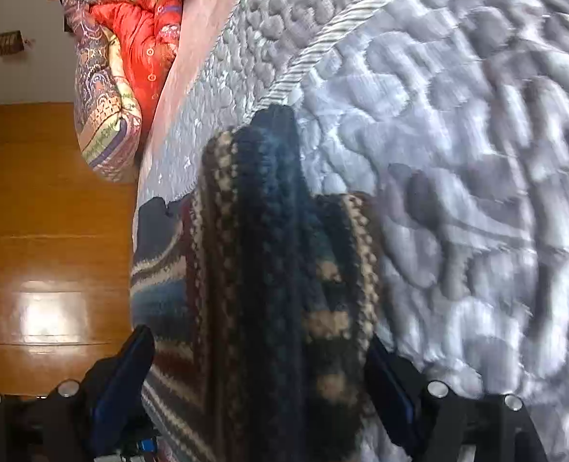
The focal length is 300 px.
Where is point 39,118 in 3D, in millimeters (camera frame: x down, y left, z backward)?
(-970, 1927, -1635)

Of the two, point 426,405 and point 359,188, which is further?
point 359,188

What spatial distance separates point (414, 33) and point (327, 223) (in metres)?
0.078

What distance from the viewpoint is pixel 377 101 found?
9.6cm

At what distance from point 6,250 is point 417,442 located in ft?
7.790

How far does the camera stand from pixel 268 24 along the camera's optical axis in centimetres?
16.6

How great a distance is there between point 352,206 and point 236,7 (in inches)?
9.92

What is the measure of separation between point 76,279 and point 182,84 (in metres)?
1.863

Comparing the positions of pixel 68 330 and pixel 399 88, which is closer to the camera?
pixel 399 88

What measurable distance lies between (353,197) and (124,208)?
2.212 metres

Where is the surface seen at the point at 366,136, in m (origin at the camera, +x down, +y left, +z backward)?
(-0.034, -0.030, -0.101)

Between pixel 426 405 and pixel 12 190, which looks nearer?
pixel 426 405

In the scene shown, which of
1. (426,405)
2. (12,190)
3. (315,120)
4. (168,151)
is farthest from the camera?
(12,190)

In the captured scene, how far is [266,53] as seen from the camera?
16.8cm

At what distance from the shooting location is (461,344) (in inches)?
2.61

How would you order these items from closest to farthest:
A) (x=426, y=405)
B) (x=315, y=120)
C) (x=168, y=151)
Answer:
(x=426, y=405) → (x=315, y=120) → (x=168, y=151)

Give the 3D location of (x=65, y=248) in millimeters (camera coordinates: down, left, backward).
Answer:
(97, 1518, -1647)

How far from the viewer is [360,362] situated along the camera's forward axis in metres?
0.091

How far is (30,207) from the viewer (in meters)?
1.536

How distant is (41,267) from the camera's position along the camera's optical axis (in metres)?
1.519

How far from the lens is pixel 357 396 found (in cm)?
8.9

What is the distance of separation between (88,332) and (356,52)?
2181 mm

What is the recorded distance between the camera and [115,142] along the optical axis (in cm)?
60.8
